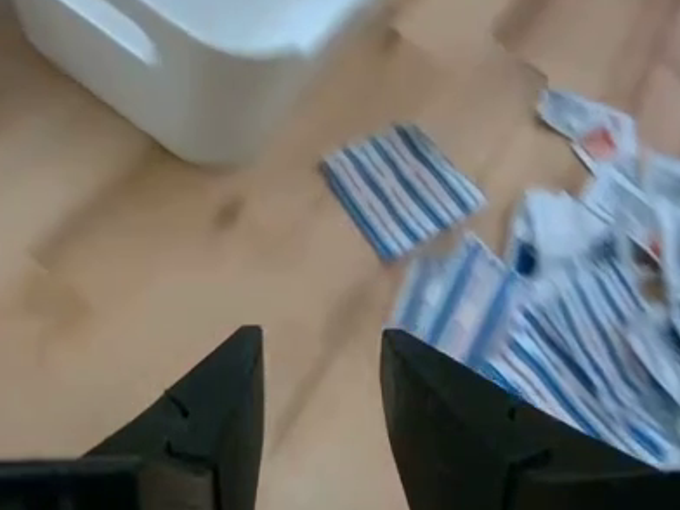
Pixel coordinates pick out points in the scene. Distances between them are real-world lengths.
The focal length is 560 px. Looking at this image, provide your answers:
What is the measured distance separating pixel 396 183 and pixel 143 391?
0.150 m

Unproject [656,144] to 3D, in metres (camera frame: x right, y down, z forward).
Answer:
(0.184, -0.065, 0.350)

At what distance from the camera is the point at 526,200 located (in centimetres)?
29.5

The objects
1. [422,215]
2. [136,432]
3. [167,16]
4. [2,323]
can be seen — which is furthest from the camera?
[422,215]

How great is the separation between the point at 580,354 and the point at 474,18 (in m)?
0.209

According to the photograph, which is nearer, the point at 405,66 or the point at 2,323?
the point at 2,323

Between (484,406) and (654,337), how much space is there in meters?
0.231

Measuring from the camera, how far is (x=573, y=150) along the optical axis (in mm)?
326

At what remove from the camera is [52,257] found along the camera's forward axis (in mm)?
209

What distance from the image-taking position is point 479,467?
0.227 ft

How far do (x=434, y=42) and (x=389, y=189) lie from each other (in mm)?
110

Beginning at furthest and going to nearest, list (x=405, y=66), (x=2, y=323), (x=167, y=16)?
(x=405, y=66), (x=2, y=323), (x=167, y=16)

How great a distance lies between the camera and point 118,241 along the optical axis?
0.220 meters

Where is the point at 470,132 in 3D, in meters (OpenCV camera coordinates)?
(0.068, -0.065, 0.307)

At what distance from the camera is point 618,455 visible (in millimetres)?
66

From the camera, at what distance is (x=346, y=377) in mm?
231

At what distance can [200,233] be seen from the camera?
23.4cm

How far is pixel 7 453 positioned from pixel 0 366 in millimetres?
30

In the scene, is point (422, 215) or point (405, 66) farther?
point (405, 66)

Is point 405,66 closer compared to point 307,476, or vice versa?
point 307,476

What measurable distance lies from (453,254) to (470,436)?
0.202m

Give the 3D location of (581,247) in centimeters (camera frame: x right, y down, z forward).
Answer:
(11.5, -0.4, 28.4)

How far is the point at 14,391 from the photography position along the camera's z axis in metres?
0.186
